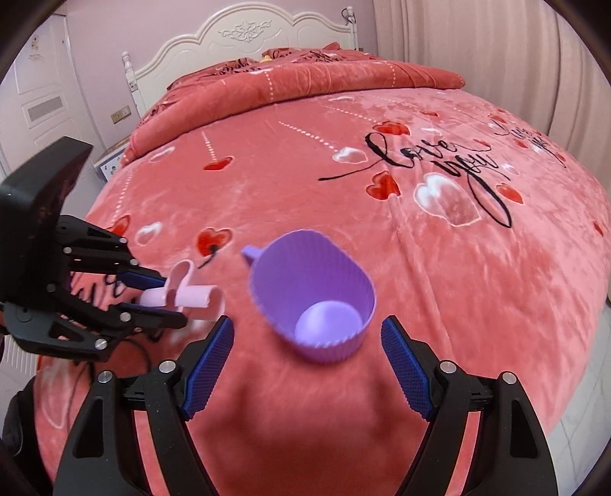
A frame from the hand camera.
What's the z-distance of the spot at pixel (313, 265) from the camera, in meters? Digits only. 0.156
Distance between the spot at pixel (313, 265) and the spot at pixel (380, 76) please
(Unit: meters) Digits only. 0.952
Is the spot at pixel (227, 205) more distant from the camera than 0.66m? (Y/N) N
